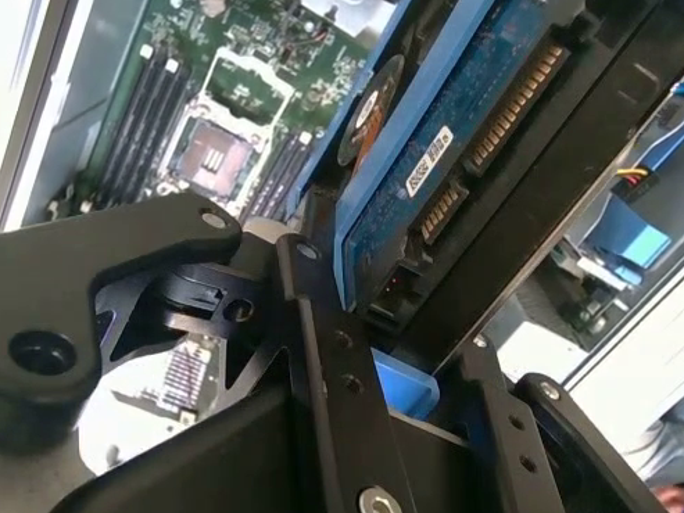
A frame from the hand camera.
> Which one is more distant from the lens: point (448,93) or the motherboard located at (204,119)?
motherboard located at (204,119)
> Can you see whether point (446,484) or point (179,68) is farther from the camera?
point (179,68)
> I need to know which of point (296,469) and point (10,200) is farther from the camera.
point (10,200)
